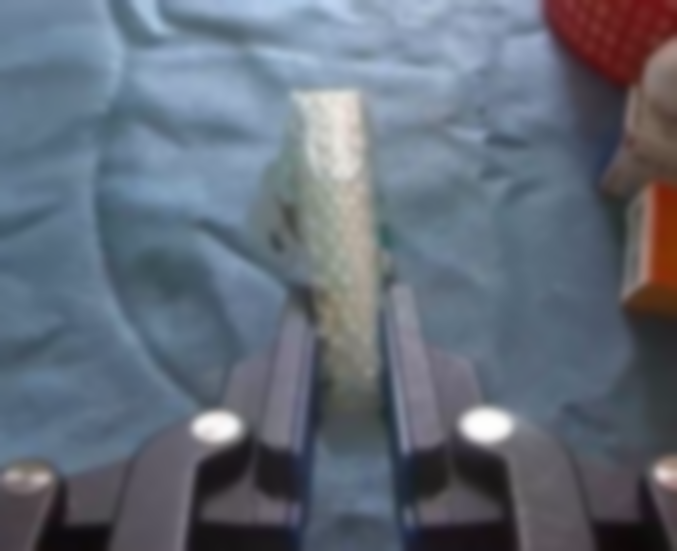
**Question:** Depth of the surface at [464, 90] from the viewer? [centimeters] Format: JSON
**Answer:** {"answer_cm": 27.3}

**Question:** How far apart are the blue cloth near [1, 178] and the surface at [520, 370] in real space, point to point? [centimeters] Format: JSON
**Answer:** {"answer_cm": 20.6}

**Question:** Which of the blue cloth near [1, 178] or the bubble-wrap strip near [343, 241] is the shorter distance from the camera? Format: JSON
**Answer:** {"answer": "bubble-wrap strip"}

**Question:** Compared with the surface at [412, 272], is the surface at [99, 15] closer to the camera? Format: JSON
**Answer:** {"answer": false}

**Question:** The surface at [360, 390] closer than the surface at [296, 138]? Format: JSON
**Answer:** {"answer": true}

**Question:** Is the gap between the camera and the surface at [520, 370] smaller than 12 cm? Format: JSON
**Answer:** {"answer": false}

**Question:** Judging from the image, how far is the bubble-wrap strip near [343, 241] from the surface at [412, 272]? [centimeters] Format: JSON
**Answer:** {"answer_cm": 11.1}

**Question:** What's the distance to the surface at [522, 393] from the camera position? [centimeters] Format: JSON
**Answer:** {"answer_cm": 19.8}

